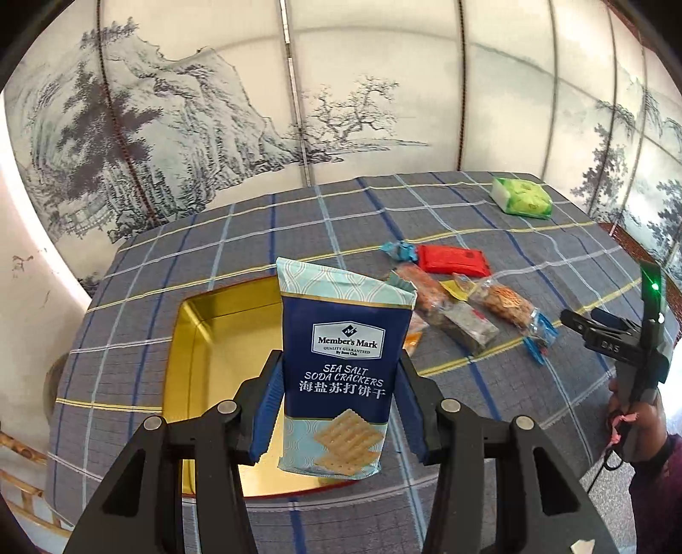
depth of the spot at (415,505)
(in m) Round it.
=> 0.16 meters
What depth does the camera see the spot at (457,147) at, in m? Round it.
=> 0.70 meters
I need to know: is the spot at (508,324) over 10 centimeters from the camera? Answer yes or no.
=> yes
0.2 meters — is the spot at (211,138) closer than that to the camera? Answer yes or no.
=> no
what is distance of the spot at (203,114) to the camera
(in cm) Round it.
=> 50 centimeters
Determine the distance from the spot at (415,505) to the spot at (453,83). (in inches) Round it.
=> 36 inches
